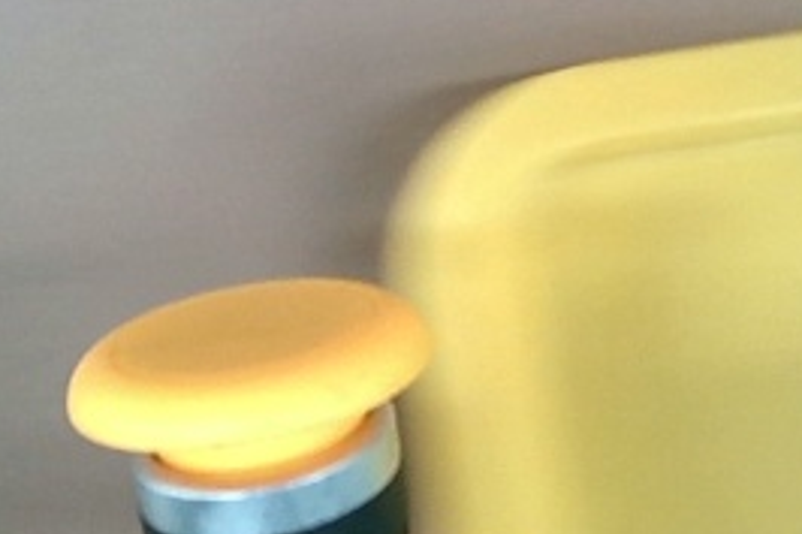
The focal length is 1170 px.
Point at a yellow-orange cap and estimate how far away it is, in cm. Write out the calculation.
Position in the image: (239, 384)
Endpoints: (79, 430), (428, 335)
Apparent span = sqrt((428 - 79)^2 + (430 - 335)^2) = 362 px
Real span ≈ 3.8 cm
Depth = focal length * real span / apparent span = 1170 * 3.8 / 362 = 12.3 cm
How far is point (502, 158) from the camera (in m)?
0.206
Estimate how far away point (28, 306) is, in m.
0.244
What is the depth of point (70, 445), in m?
0.250
